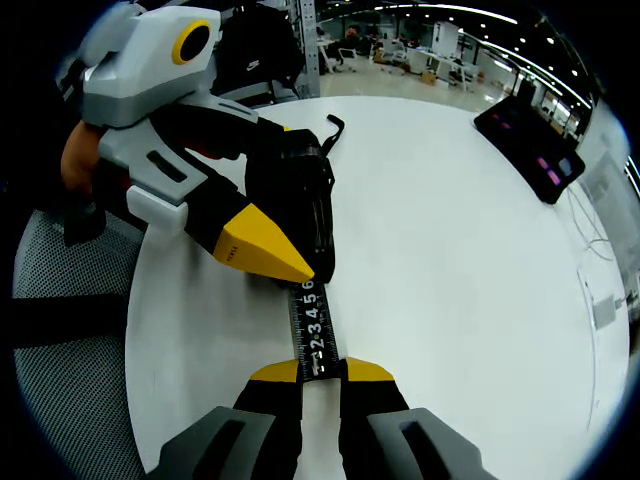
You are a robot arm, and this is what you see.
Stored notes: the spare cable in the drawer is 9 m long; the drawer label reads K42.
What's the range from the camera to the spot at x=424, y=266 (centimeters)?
around 15.1 cm
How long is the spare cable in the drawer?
The spare cable is 9 m long.
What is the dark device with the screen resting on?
It is resting on the white table.
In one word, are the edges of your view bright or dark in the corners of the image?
Dark
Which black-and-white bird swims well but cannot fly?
A penguin
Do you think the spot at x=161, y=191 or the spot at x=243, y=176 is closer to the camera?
the spot at x=161, y=191
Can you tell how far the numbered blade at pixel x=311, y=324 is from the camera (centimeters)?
around 11.5 cm
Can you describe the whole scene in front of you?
A white table fills most of the view, with a black tape measure partly pulled out and its end between two yellow-tipped gripper fingers. Another grey, black and yellow gripper reaches in from the left over the body of the tape measure, and a dark device with a screen sits near the far right edge of the table. Behind the table is a large room with desks, chairs and strips of ceiling lights.
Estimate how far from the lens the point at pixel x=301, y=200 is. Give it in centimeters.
around 10.8 cm
